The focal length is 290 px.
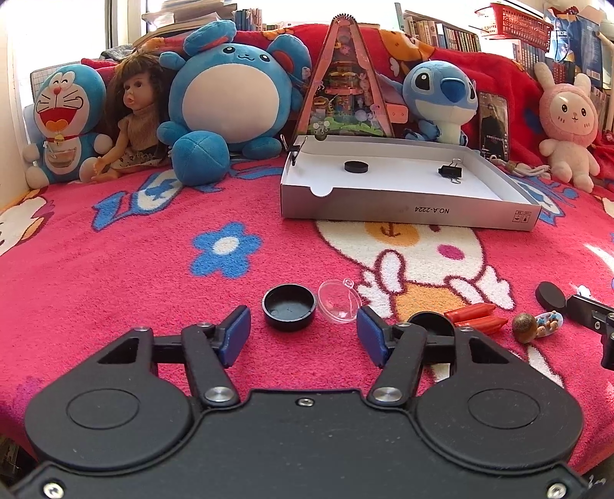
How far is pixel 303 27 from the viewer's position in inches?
17.66

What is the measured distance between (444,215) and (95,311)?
327mm

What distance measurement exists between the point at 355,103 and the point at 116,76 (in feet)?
1.40

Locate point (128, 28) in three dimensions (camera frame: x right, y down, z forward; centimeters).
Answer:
(-55.3, -66.6, 57.6)

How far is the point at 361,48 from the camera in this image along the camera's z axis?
1.212 ft

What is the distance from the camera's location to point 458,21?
1.559 feet

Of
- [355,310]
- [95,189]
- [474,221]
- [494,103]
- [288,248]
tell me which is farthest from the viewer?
[494,103]

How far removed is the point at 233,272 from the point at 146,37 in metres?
0.55

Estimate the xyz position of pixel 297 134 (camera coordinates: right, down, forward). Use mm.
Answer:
(-13, -181, 460)

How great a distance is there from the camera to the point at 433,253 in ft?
0.77

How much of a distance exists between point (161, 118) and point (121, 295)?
356mm

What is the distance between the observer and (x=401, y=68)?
1.568 ft

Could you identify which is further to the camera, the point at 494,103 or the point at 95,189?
the point at 494,103

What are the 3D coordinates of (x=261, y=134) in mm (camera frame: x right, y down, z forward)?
(-71, -173, 435)

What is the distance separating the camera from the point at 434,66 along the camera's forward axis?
39.2 centimetres

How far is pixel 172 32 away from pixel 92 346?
565 mm

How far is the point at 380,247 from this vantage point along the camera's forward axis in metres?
0.24

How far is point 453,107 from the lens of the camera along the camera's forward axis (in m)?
0.41

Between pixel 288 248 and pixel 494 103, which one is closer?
pixel 288 248

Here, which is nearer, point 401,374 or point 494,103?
point 401,374

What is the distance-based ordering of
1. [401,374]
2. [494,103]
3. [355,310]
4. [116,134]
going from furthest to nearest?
[494,103], [116,134], [355,310], [401,374]

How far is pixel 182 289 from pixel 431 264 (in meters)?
0.20

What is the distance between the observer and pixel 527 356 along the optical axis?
0.14m
